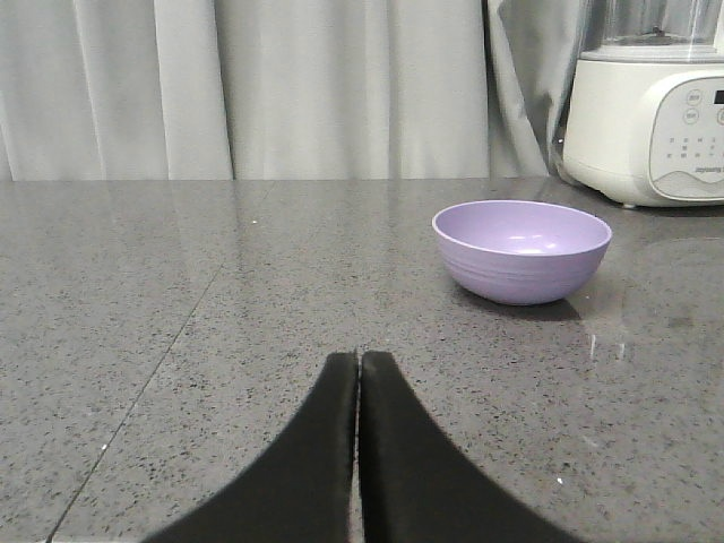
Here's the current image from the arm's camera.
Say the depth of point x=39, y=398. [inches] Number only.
13.2
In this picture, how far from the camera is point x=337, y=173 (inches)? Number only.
32.8
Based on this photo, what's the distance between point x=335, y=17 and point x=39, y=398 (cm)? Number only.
60.7
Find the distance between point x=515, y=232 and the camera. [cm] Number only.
49.4
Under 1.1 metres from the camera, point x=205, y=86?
Yes.
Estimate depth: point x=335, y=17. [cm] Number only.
75.9
